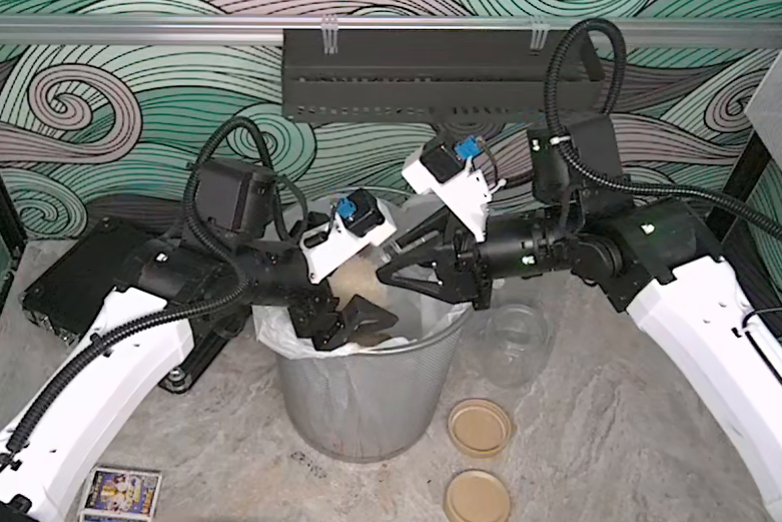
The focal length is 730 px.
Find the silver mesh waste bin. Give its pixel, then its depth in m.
(365, 406), 0.859 m
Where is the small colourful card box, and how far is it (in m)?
(116, 496), 0.919 m
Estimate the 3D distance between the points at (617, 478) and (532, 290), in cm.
33.9
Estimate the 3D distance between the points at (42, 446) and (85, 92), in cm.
74.4
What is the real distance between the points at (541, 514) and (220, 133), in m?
0.63
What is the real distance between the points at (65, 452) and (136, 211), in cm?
79.8
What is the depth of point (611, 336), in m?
1.11
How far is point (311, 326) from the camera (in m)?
0.68
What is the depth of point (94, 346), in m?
0.51
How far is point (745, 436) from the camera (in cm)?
48.9
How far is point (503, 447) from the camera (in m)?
0.98
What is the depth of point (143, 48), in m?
1.02
